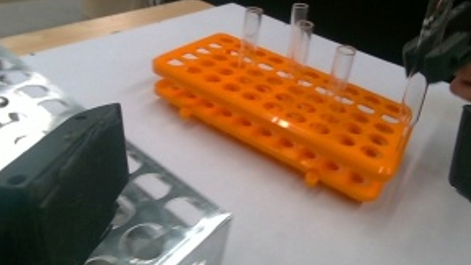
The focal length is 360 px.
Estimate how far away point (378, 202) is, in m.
0.306
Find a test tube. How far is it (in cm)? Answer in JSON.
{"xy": [252, 12], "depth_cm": 31.3}
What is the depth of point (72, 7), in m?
2.092
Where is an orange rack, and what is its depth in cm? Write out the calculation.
Location: (339, 141)
Opposite edges: (154, 63), (400, 162)
Size in pixels = sqrt((400 - 154)^2 + (162 - 63)^2) = 265 px
Physical size: about 23.8 cm
Depth = focal length * physical size / size in pixels = 360 * 23.8 / 265 = 32.3 cm
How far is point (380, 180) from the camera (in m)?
0.268
